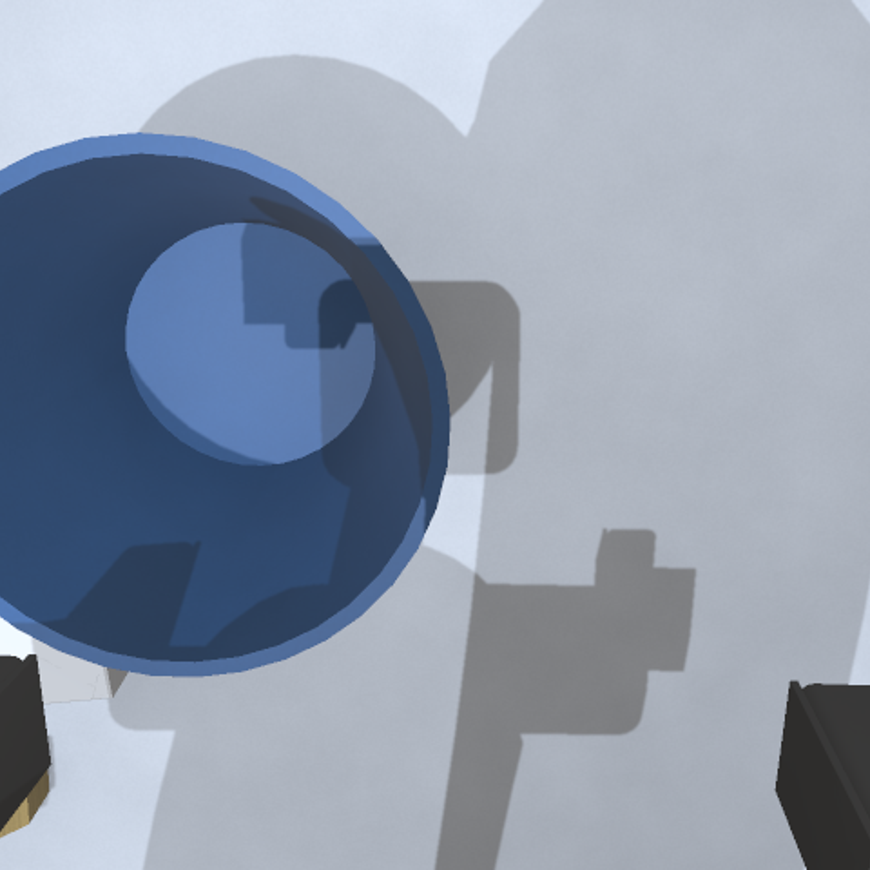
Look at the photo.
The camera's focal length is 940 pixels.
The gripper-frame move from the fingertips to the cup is 73 mm left, 3 mm up and 123 mm forward.
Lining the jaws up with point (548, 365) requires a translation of 19 mm right and 11 mm up.
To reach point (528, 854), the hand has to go right.
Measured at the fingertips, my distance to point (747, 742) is 185 mm.
